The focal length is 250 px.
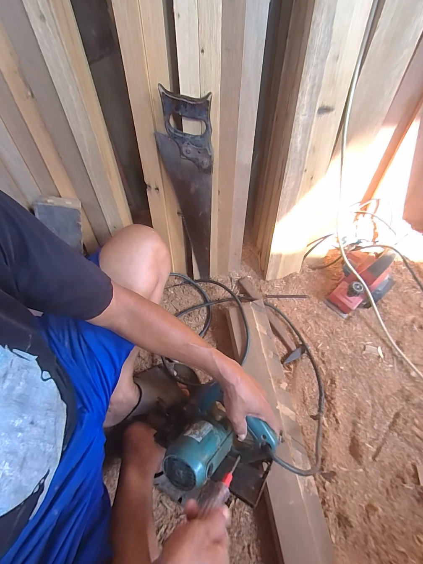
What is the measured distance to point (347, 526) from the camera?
1.800ft

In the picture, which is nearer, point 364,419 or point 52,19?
point 52,19

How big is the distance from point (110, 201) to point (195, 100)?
0.256 metres

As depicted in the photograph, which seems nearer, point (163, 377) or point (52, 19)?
point (52, 19)

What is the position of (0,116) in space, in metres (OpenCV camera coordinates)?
(-0.349, -0.273, 0.411)

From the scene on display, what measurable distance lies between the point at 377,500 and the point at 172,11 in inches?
40.24

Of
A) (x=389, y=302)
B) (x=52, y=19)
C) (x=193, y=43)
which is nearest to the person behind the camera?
(x=52, y=19)

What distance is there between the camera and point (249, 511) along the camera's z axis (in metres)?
0.557

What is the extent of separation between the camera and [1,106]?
0.401 metres

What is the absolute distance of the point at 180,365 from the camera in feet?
2.236

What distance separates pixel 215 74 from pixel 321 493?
2.853 ft

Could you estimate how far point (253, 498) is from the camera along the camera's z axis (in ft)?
1.511

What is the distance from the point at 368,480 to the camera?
0.586m

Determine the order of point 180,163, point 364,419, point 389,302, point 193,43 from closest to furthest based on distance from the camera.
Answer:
1. point 193,43
2. point 180,163
3. point 364,419
4. point 389,302

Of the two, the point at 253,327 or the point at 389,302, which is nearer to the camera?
the point at 253,327

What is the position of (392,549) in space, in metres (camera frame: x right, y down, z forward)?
(0.391, 0.578, 0.537)

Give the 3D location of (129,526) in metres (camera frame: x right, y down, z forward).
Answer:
(-0.131, 0.390, 0.397)

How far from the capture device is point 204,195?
576 mm

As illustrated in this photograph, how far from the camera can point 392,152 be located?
84.7 centimetres

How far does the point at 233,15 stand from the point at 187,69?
0.316ft

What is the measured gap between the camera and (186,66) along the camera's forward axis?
41.1 cm

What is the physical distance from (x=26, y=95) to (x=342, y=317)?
2.861 feet

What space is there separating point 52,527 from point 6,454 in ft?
0.576
